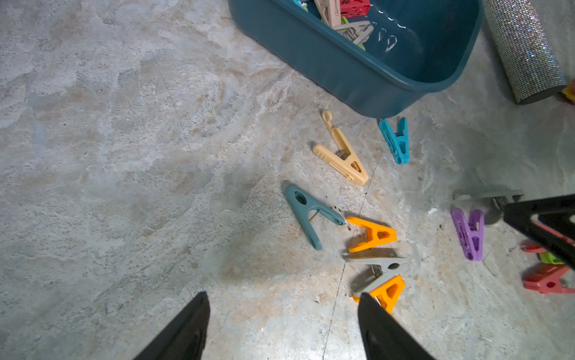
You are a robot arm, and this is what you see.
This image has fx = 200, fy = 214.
Is the purple peg at (470, 230) lost if only the right half of the frame is kept? Format: JSON

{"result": "no"}

Say the purple peg at (470, 230) is blown rightward. Does it drift toward the middle or the edge of the image? Format: JSON

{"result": "the edge"}

